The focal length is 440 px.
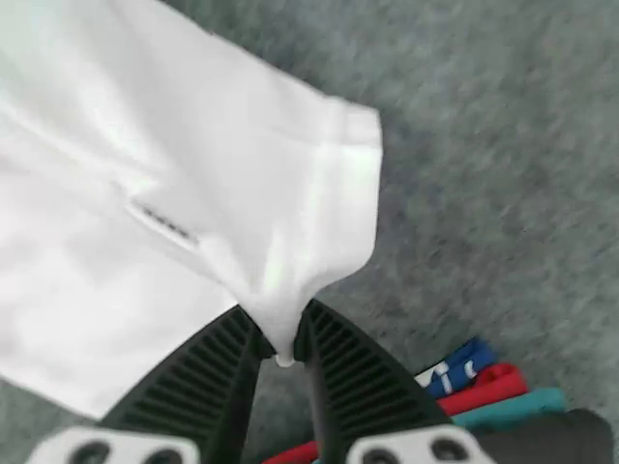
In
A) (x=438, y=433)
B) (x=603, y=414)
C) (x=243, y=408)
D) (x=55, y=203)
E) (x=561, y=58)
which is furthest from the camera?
(x=603, y=414)

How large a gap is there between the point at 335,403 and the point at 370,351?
0.02 metres

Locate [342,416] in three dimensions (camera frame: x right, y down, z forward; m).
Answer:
(0.007, 0.036, 0.085)

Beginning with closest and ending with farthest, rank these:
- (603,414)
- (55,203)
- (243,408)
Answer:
1. (243,408)
2. (55,203)
3. (603,414)

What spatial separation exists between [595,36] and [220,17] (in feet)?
0.58

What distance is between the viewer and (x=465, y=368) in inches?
8.96

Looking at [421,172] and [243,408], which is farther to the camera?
[421,172]

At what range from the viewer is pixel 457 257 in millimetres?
223

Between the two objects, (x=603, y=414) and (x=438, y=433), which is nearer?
(x=438, y=433)

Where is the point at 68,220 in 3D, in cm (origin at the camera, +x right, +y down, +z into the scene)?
(-9.2, -0.3, 17.1)

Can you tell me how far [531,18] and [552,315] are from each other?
15.4 centimetres

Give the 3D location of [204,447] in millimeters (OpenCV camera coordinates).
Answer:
(-18, 38, 77)

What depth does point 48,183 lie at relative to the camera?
0.546 ft

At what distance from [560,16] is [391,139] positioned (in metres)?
0.10

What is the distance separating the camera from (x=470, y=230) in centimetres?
22.1

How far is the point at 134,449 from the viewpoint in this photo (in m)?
0.07

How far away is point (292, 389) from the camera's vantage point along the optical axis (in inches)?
8.72

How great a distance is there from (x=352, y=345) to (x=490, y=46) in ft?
0.55

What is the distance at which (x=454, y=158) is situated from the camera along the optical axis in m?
0.21

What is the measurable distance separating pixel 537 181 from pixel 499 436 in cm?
12.3

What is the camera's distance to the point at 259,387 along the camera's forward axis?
0.717 ft

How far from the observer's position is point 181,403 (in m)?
0.09

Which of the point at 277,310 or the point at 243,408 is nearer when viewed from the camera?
the point at 243,408
